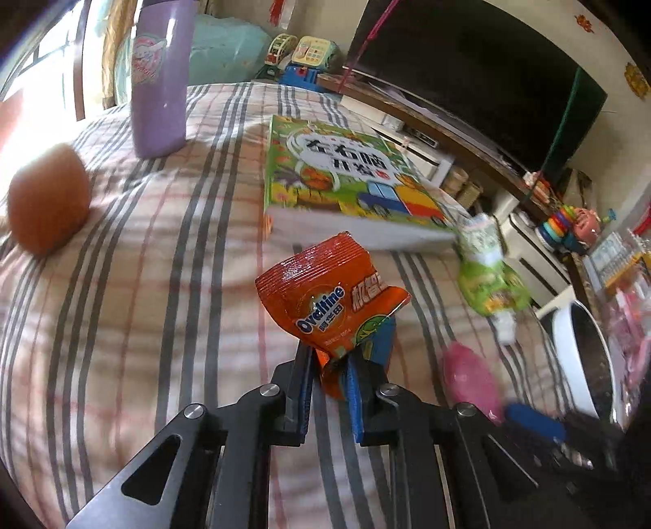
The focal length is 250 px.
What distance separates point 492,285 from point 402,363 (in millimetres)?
108

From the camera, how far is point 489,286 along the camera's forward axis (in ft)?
0.582

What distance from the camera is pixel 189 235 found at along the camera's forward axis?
144 millimetres

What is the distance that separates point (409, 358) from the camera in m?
0.140

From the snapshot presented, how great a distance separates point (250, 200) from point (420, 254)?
14.1 cm

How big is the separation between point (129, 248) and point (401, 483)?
0.592ft

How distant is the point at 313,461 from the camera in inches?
3.71

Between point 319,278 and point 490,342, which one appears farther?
point 490,342

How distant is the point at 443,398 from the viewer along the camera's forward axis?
129 millimetres

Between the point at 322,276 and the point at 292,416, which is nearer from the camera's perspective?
the point at 292,416

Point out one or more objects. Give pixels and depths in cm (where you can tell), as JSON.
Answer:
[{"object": "brown fruit", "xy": [46, 199]}, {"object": "orange wrapper", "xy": [326, 301], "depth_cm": 10.5}, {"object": "book", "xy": [345, 182], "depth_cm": 17.8}]

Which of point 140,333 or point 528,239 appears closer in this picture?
point 140,333

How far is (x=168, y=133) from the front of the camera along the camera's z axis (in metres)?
0.182

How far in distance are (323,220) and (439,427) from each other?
0.127 meters

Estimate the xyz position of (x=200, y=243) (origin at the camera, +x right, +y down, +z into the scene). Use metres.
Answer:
(-0.081, -0.024, 0.143)

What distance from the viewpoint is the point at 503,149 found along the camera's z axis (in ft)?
2.819

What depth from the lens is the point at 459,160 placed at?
3.190ft

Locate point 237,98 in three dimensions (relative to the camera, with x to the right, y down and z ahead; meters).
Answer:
(-0.137, -0.274, 0.287)
